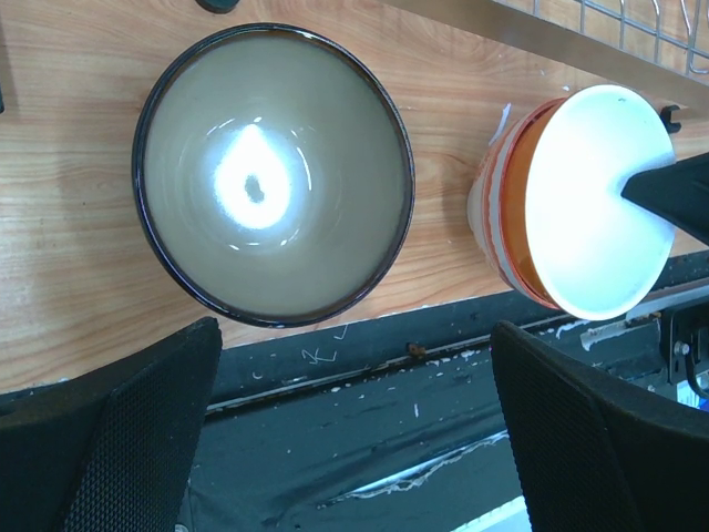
Find a dark-rimmed bowl and give the pixel. It may not be in the frame, in which case answer "null". Answer: (274,173)
Estimate the real-world distance between the spot at (435,45) and the spot at (213,488). Tell me briefly. Answer: ~10.6 inches
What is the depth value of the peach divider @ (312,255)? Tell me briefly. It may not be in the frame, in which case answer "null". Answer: null
